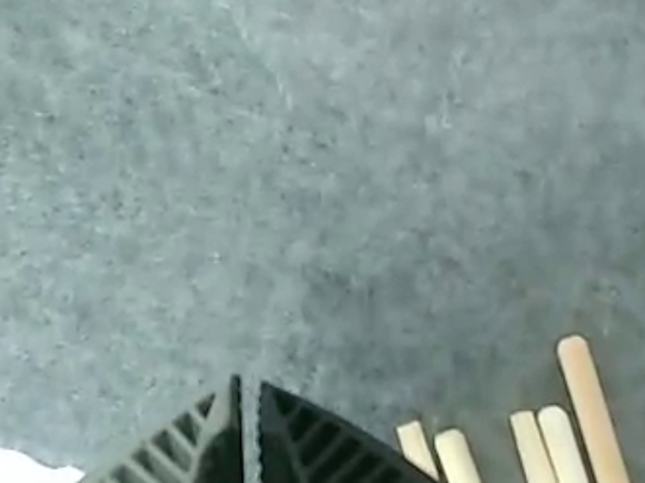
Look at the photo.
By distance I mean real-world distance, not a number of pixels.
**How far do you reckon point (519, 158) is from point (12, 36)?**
~102 millimetres.

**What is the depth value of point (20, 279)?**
~172 millimetres.

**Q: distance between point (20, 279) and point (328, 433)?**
~85 millimetres.

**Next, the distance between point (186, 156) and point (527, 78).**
~68 millimetres.

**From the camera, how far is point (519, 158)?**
~172 millimetres.

